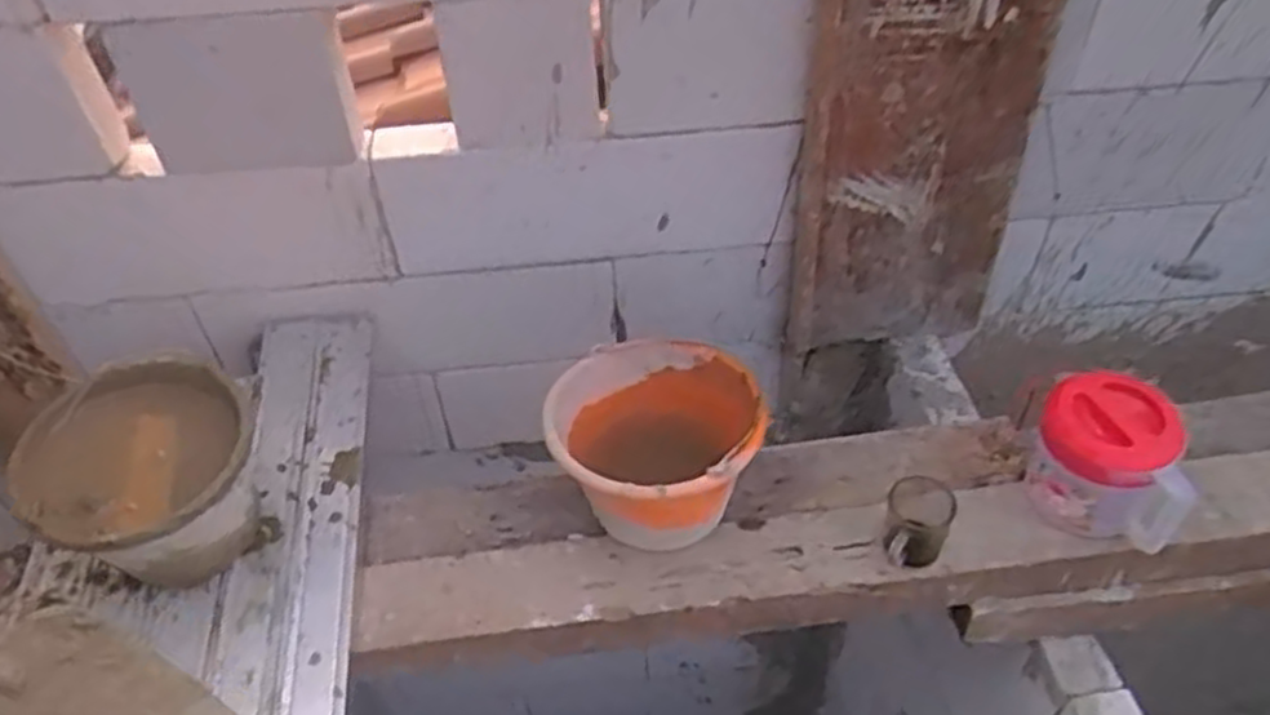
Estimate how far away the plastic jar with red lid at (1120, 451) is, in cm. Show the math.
Endpoints: (1109, 369), (1109, 538)
Real size ~ 18.8 cm
Size in pixels = 538 - 369 = 169 px
Focal length ~ 960 px
Depth = focal length * real size / size in pixels = 960 * 18.8 / 169 = 106.8 cm
